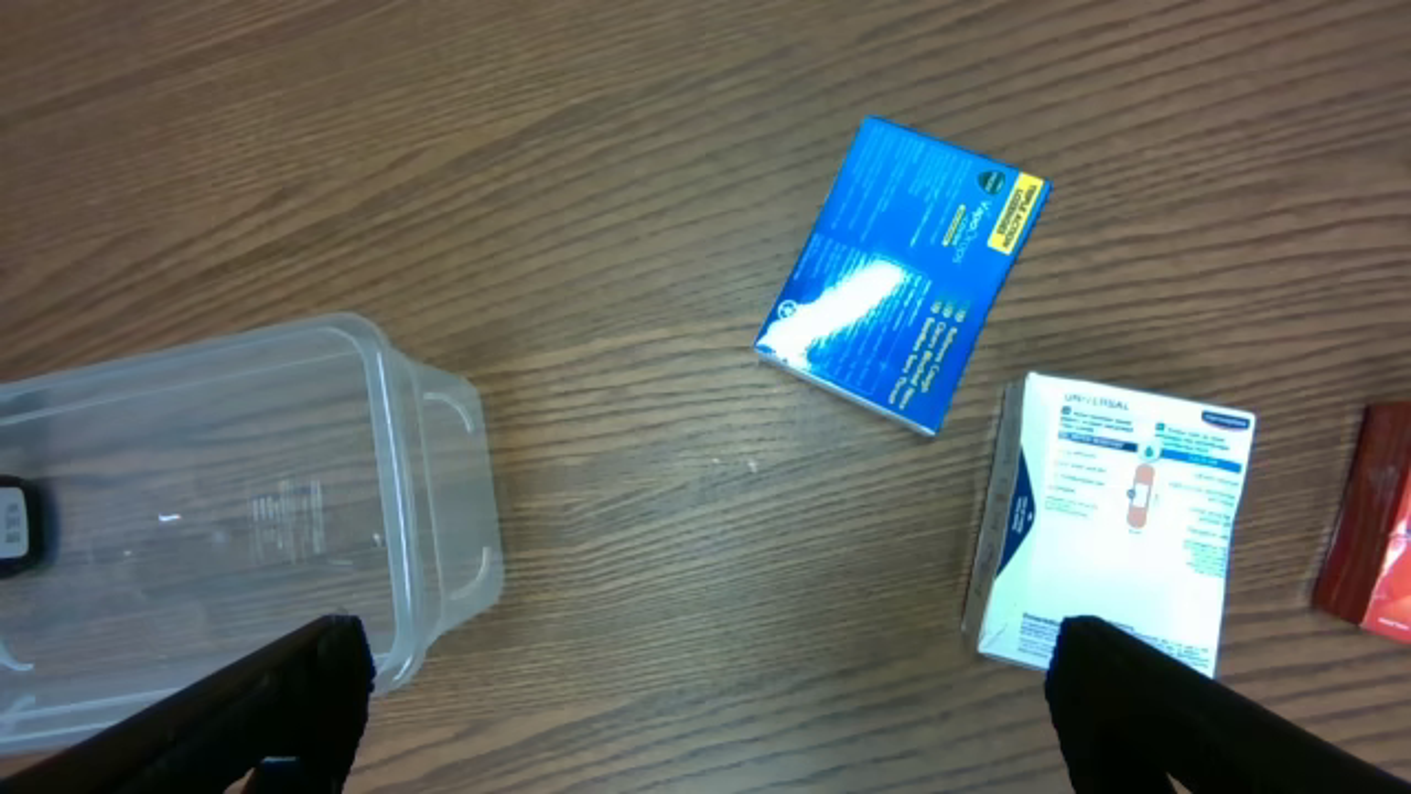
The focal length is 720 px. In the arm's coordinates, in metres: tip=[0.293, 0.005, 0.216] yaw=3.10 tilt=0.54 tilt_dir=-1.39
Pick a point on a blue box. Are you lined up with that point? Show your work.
Blue box: at (929, 217)
Where the gripper would land: (770, 519)
Offset right in the picture ≈ 0.068 m
Offset up in the picture ≈ 0.125 m
Picture right, in the arm's axes = (cos(yaw), sin(yaw)) = (cos(3.10), sin(3.10)) = (-0.999, 0.042)
Picture up, in the arm's axes = (-sin(yaw), cos(yaw)) = (-0.042, -0.999)
Move = offset right × picture right + offset up × picture up = 0.068 × (-0.999, 0.042) + 0.125 × (-0.042, -0.999) = (-0.073, -0.122) m
Target = tip + move = (0.293, 0.005) + (-0.073, -0.122) = (0.220, -0.117) m
Distance to move = √((-0.073)² + (-0.122)²) = 0.142 m
Lined up (within 0.02 m)? 0.142 ≥ 0.02, so no
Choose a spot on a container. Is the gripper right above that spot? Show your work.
Container: at (256, 464)
Where the gripper would land: (770, 519)
Offset right in the picture ≈ -0.259 m
Offset up in the picture ≈ 0.023 m
Picture right, in the arm's axes = (cos(yaw), sin(yaw)) = (cos(3.10), sin(3.10)) = (-0.999, 0.042)
Picture up, in the arm's axes = (-sin(yaw), cos(yaw)) = (-0.042, -0.999)
Move = offset right × picture right + offset up × picture up = -0.259 × (-0.999, 0.042) + 0.023 × (-0.042, -0.999) = (0.258, -0.034) m
Target = tip + move = (0.293, 0.005) + (0.258, -0.034) = (0.551, -0.029) m
Distance to move = √(0.258² + (-0.034)²) = 0.260 m
Lined up (within 0.02 m)? 0.260 ≥ 0.02, so no
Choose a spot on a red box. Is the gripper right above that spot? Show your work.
Red box: at (1363, 581)
Where the gripper would land: (770, 519)
Offset right in the picture ≈ 0.218 m
Offset up in the picture ≈ -0.018 m
Picture right, in the arm's axes = (cos(yaw), sin(yaw)) = (cos(3.10), sin(3.10)) = (-0.999, 0.042)
Picture up, in the arm's axes = (-sin(yaw), cos(yaw)) = (-0.042, -0.999)
Move = offset right × picture right + offset up × picture up = 0.218 × (-0.999, 0.042) + (-0.018) × (-0.042, -0.999) = (-0.217, 0.027) m
Target = tip + move = (0.293, 0.005) + (-0.217, 0.027) = (0.076, 0.032) m
Distance to move = √((-0.217)² + 0.027²) = 0.219 m
Lined up (within 0.02 m)? 0.219 ≥ 0.02, so no
